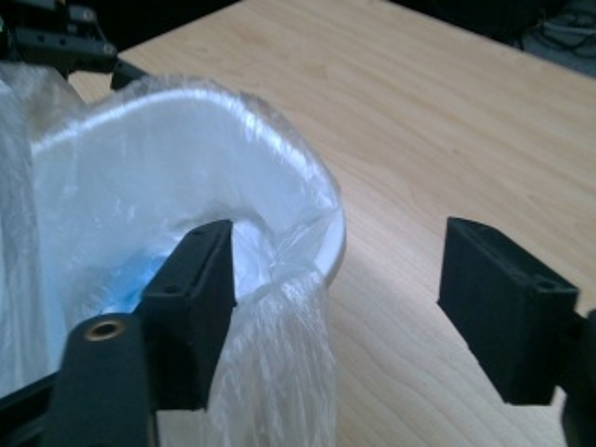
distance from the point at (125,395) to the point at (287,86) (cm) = 43.4
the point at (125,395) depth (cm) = 5.2
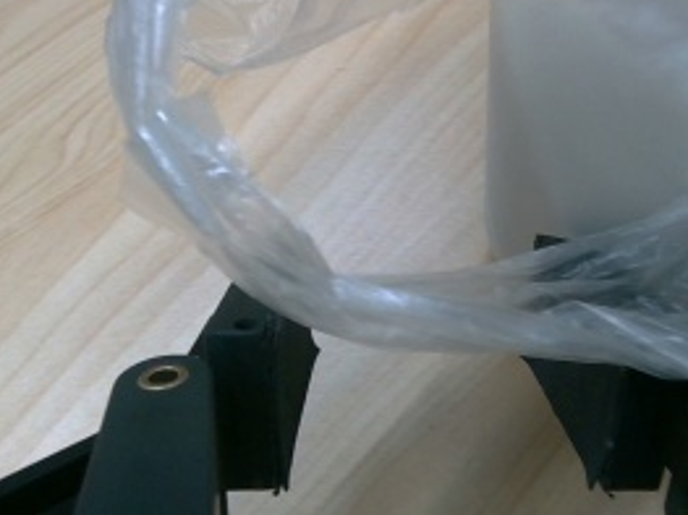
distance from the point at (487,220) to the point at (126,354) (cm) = 10.2
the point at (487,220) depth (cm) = 15.5
